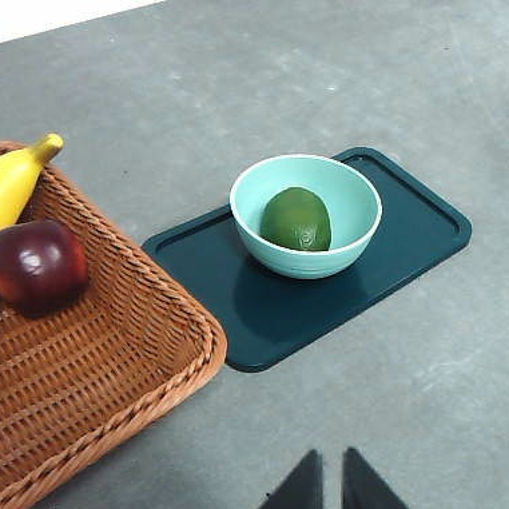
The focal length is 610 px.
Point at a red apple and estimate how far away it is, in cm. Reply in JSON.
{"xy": [34, 259], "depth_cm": 40.9}
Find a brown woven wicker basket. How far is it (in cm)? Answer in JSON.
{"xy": [78, 377], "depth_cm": 42.3}
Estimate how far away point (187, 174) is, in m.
0.584
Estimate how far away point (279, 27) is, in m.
0.780
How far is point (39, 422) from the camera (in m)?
0.398
